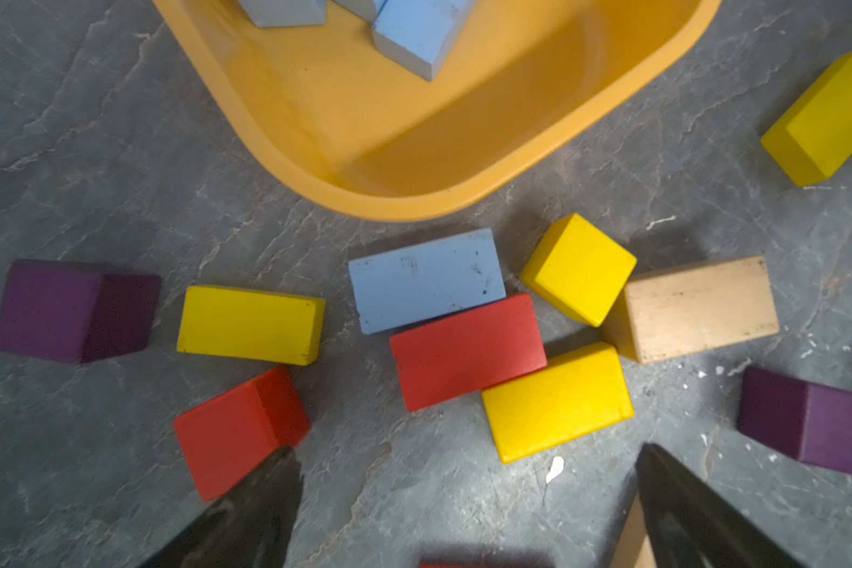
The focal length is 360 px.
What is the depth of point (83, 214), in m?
0.15
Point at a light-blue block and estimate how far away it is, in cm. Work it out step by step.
Position in the image: (432, 279)
Edge pixels: (354, 298), (498, 264)
Size in the image = √((498 - 354)² + (298 - 264)²) = 148 px
Actual size ≈ 5.9 cm
Distance = focal length · actual size / size in the image = 360 · 5.9 / 148 = 14.4 cm
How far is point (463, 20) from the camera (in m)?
0.16
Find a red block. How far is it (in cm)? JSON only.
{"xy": [245, 423], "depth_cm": 12.4}
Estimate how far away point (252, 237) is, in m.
0.16
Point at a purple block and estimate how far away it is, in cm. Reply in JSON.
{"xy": [77, 310], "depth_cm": 12.2}
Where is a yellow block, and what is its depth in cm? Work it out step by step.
Position in the image: (561, 402)
Edge pixels: (491, 426), (623, 376)
Size in the image = √((623 - 491)² + (426 - 376)²) = 141 px
Actual size ≈ 5.8 cm
Distance = focal length · actual size / size in the image = 360 · 5.8 / 141 = 14.8 cm
